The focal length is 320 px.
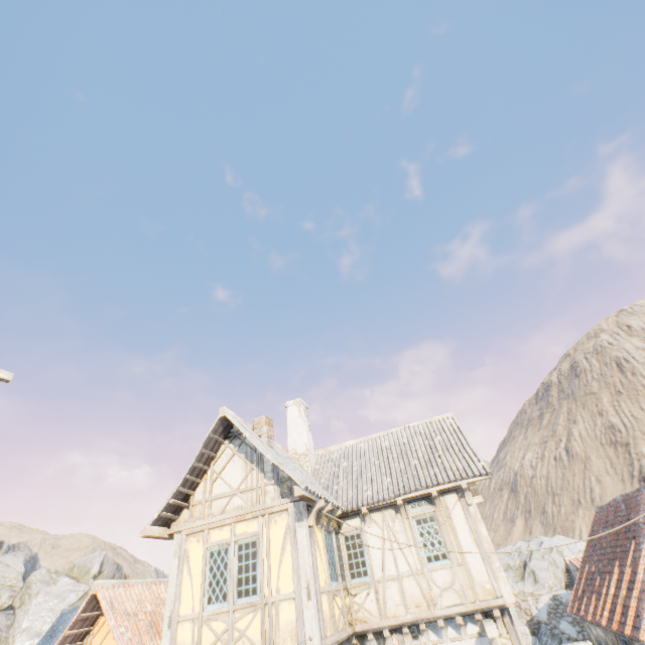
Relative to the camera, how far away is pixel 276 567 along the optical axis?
8.22 m

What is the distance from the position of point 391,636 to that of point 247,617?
4575mm

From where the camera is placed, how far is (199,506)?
32.2 ft

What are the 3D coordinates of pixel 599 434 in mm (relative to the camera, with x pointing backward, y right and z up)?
(-55156, 47314, -19219)

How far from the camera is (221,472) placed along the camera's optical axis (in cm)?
1019

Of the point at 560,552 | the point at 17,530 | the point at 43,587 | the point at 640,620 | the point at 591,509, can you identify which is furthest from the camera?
the point at 17,530

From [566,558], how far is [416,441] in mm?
13454

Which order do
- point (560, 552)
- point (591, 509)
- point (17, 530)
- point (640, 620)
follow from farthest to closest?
point (17, 530) → point (591, 509) → point (560, 552) → point (640, 620)

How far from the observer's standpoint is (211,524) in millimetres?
9336

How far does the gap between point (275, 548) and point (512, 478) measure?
78515 millimetres

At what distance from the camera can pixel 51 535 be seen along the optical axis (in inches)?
3145

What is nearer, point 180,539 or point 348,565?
point 180,539

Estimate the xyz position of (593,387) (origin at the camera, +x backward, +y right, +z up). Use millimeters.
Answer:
(-65750, 55168, -13253)

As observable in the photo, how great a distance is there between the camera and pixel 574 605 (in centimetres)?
1243

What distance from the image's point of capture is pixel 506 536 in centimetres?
5672

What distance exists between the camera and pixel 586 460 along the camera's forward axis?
53.1 metres

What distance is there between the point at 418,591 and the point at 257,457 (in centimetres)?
609

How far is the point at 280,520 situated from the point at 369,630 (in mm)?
4332

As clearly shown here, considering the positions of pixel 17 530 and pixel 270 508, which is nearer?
pixel 270 508

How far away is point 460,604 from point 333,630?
12.1ft

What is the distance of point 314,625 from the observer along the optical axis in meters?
7.33

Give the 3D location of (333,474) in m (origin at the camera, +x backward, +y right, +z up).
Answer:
(-13.02, 0.43, -6.13)
